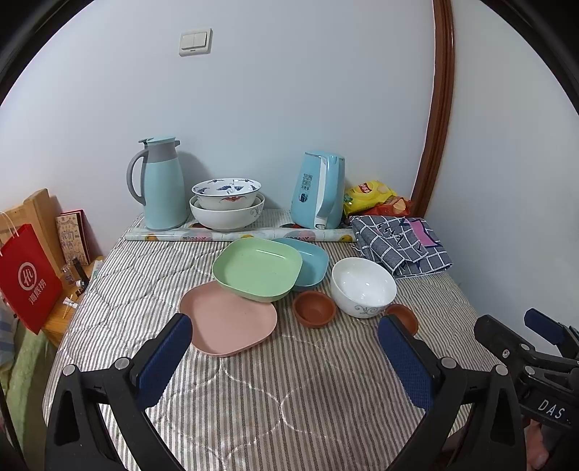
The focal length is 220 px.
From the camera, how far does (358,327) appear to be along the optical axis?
0.35 m

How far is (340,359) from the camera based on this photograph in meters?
0.30

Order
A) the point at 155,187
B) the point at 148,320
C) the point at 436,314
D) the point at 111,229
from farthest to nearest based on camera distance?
the point at 111,229 > the point at 155,187 > the point at 436,314 > the point at 148,320

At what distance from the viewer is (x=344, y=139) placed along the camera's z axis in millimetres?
605

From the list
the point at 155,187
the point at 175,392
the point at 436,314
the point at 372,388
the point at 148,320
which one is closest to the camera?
the point at 175,392

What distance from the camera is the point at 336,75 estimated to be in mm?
484

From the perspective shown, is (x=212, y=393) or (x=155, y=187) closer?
(x=212, y=393)

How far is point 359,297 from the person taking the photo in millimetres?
401

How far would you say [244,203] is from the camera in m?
0.51

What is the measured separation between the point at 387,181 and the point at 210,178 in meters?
0.59

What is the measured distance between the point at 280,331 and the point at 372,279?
20.1 cm

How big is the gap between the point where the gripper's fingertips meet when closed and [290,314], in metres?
0.25

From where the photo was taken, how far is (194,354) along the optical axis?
0.28 meters

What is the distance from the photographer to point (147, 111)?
0.45 metres

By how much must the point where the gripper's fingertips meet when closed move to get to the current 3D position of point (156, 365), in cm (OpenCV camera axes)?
(-5.1, 1.0, -6.2)

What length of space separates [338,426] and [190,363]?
0.22m

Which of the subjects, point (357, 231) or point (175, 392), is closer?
point (175, 392)

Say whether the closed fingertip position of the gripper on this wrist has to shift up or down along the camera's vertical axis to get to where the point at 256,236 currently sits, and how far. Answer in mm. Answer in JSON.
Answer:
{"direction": "up", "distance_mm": 71}

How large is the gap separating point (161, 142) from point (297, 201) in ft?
1.26

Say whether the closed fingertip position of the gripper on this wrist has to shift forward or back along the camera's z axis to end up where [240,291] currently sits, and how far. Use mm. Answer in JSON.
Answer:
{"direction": "forward", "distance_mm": 197}

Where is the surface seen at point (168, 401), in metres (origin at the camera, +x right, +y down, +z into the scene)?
(-0.154, 0.196, 0.213)

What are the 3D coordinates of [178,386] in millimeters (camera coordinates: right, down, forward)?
(-145, 182, 235)

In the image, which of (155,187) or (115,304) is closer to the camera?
(115,304)

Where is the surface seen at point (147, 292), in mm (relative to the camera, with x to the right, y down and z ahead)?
(-264, 78, 361)

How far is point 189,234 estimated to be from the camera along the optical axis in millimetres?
495

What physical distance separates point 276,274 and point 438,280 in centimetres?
42.5

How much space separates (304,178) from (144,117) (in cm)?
50.7
